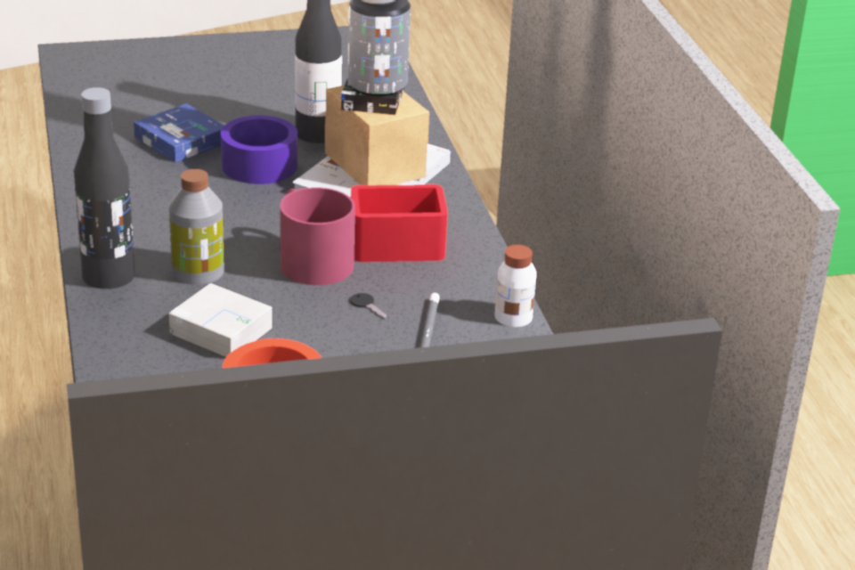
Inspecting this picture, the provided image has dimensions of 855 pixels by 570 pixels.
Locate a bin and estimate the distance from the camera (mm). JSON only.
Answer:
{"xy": [399, 223], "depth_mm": 1964}

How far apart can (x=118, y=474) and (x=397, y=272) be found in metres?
0.668

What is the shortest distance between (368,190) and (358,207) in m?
0.049

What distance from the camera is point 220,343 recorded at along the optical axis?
71.17 inches

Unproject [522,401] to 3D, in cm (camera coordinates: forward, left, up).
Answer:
(142.1, -8.0, -9.8)

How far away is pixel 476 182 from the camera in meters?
3.952

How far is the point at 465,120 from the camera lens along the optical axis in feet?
13.832

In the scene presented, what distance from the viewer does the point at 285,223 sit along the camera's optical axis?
1917mm

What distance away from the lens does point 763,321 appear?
1804 millimetres

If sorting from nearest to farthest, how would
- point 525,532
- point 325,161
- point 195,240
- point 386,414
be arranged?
point 386,414
point 525,532
point 195,240
point 325,161

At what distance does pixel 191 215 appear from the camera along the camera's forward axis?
188.4 cm

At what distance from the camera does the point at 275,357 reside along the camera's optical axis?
1758 mm

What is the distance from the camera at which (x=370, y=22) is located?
78.81 inches

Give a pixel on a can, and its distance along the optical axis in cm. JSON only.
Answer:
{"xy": [378, 47], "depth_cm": 201.8}

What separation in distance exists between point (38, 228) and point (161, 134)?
1590mm

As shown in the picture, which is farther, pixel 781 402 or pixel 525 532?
pixel 781 402

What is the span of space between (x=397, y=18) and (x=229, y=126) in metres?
0.291

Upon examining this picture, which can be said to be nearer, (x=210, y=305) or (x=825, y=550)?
(x=210, y=305)

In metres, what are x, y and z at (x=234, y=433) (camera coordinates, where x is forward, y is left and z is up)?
(1.368, 0.156, -0.120)
